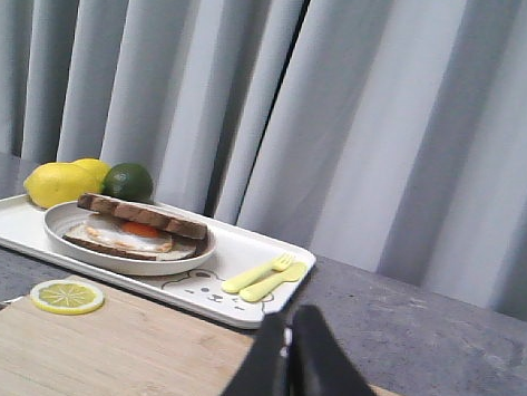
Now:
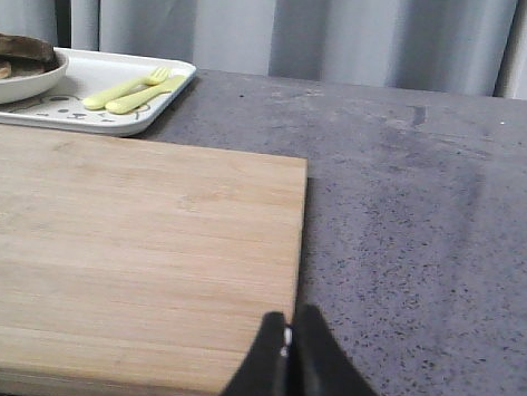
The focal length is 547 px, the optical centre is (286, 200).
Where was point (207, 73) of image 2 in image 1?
[324, 261]
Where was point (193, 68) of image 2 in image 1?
[312, 257]
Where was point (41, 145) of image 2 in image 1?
[190, 336]
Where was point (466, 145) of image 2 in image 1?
out of view
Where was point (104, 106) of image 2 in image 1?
[238, 291]
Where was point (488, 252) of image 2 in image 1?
out of view
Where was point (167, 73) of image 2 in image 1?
[291, 260]
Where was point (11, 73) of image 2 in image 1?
[172, 247]
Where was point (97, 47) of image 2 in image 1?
[236, 219]
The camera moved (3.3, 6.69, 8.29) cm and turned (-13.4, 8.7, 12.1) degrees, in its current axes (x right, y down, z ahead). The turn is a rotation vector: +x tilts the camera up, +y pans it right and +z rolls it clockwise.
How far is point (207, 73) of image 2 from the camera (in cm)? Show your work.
Match in image 1: (324, 261)
Lens distortion: small
With the camera's turn undone = (324, 261) rotated by (13.4, -8.7, -12.1) degrees = (239, 133)
Disparity in y = 133 − 73 = 60 px
Pixels from centre = 133 − 200 = -67 px
Depth = (focal length × move down − pixels from centre × move ahead) / disparity = (547 × 6.69 − (-67) × 8.29) / 60 = (3659.43 − (-555.43)) / 60 = 4214.86 / 60 = 70.2 cm
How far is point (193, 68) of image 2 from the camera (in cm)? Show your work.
Match in image 1: (312, 257)
Lens distortion: small
With the camera's turn undone = (312, 257) rotated by (13.4, -8.7, -12.1) degrees = (227, 131)
Disparity in y = 131 − 68 = 63 px
Pixels from centre = 131 − 200 = -69 px
Depth = (focal length × move down − pixels from centre × move ahead) / disparity = (547 × 6.69 − (-69) × 8.29) / 63 = (3659.43 − (-572.01)) / 63 = 4231.44 / 63 = 67.2 cm
